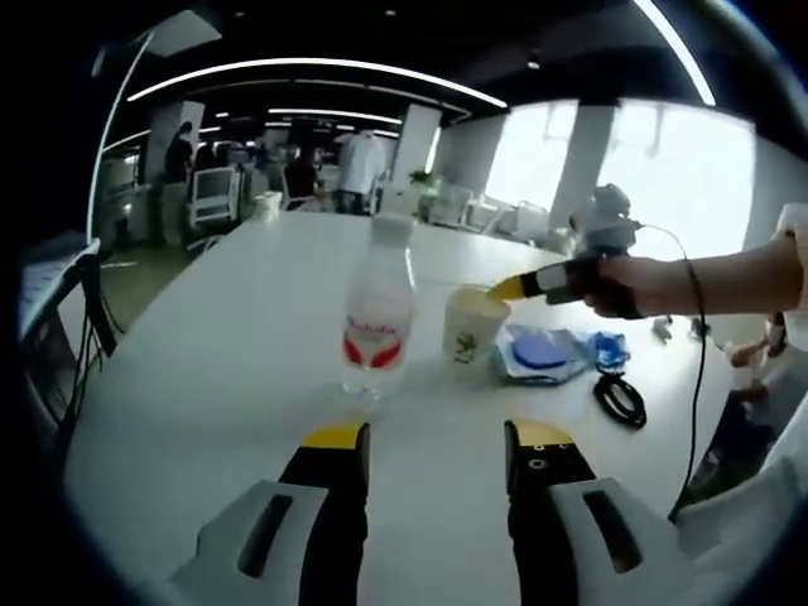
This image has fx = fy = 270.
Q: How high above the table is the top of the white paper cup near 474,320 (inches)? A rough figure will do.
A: 4
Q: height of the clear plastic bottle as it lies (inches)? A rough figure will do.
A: 7
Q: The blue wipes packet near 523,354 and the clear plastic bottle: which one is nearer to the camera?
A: clear plastic bottle
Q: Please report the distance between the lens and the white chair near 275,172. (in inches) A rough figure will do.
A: 80
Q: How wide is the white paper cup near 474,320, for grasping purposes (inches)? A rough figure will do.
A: 2
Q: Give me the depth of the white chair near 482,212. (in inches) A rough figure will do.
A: 123
